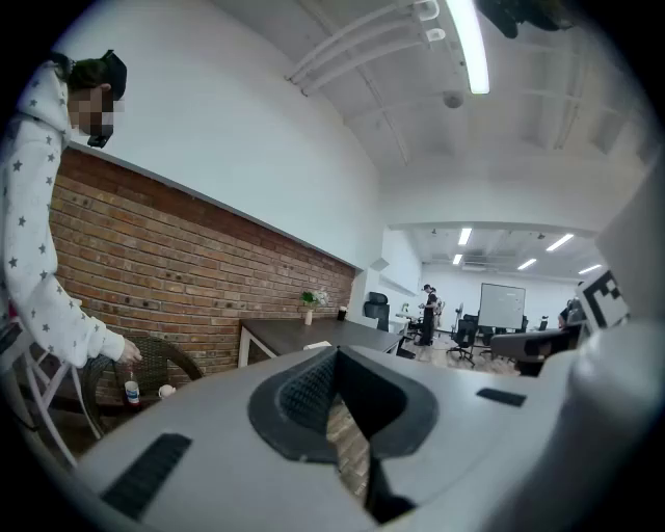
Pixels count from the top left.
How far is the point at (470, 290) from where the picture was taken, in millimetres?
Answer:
It's roughly 4776mm from the lens.
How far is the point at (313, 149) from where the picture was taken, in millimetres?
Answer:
It's roughly 1220mm from the lens.
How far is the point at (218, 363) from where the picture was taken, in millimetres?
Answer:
It's roughly 821mm from the lens.
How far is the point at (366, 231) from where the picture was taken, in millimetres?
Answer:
It's roughly 2048mm from the lens.
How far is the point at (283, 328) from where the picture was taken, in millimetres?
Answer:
It's roughly 1007mm from the lens.
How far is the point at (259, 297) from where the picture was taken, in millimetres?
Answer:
It's roughly 1085mm from the lens.
